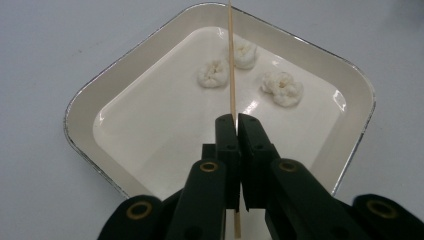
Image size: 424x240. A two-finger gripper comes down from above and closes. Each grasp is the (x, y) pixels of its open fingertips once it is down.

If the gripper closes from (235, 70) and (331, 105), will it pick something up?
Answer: No

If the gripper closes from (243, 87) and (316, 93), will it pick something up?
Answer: Yes

